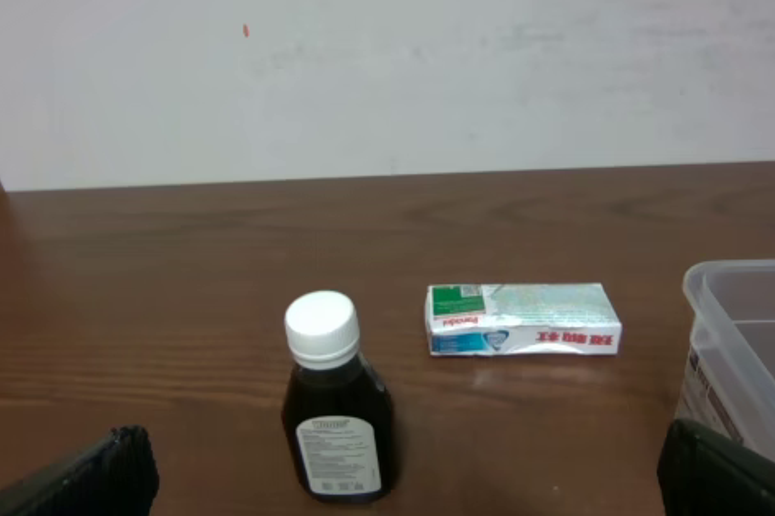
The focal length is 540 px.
- length of the box @ (491,319) (millimetres): 119
- width of the box @ (491,319) in scene (millimetres): 46
- the bottle breadth (millimetres): 47
